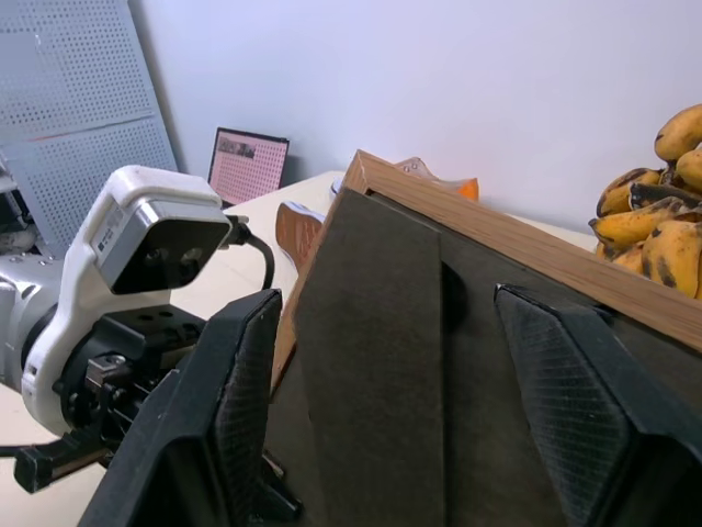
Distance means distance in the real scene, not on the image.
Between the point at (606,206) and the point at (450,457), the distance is 41.9 cm.
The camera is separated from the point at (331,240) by 14.0 cm.
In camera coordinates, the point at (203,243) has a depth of 18.4 cm.
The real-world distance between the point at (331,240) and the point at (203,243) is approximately 7.1 cm.
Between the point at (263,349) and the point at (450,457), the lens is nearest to the point at (263,349).
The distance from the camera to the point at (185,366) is 7.1 cm.
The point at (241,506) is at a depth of 6.9 cm.
